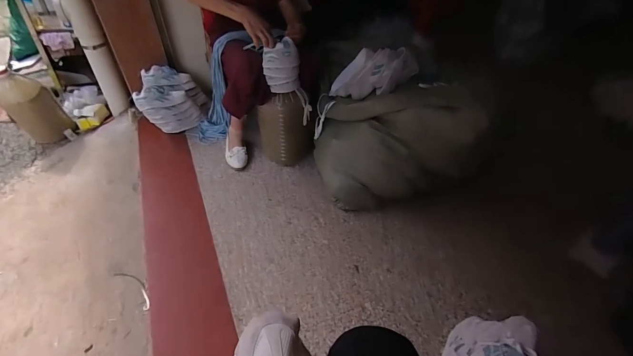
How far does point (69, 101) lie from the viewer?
5.589 ft

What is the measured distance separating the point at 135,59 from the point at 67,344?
4.007 ft

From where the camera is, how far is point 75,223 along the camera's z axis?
3.943 ft

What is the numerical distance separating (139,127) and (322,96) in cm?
88.9

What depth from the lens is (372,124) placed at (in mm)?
1073

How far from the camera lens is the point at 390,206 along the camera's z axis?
1.155 m

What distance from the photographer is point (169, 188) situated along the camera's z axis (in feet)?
4.088

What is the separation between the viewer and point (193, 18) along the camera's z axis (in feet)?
4.831

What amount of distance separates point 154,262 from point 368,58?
98.4cm

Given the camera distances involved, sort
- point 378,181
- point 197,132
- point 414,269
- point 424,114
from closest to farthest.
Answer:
point 424,114 < point 414,269 < point 378,181 < point 197,132

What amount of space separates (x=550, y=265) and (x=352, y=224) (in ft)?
2.492

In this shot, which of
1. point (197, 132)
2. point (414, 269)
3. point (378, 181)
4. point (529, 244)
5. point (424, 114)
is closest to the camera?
point (424, 114)

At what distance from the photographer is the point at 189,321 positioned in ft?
2.956

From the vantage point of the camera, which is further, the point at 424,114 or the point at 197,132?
the point at 197,132

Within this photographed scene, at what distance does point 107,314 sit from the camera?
3.135 ft

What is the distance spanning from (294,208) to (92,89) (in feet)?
4.596

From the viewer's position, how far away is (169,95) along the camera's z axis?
4.734 ft

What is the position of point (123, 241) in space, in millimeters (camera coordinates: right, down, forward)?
(-664, 218, 1114)

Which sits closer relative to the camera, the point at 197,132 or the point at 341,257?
the point at 341,257

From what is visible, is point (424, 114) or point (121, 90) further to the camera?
point (121, 90)

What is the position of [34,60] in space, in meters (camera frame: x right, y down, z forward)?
(-1.873, -0.783, 2.144)

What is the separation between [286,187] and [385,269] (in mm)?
494

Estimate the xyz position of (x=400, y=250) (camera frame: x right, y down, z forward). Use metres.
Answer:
(0.281, 0.241, 1.072)
